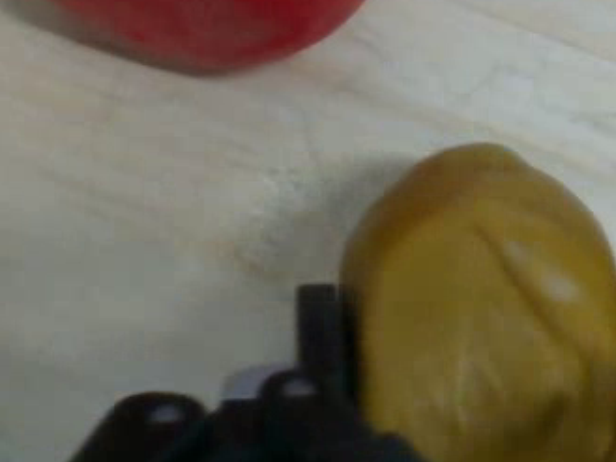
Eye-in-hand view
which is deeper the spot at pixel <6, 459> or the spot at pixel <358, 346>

spot at pixel <6, 459>

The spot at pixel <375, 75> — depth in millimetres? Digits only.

232

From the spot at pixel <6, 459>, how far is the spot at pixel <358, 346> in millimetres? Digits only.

78

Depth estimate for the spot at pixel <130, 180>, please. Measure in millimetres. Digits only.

223

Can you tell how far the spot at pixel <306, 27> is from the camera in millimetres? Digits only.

210

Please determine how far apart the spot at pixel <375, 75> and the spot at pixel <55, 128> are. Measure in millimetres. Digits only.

66

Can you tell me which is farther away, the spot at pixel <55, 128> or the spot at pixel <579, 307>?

spot at pixel <55, 128>

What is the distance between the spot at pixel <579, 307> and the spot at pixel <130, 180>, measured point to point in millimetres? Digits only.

96

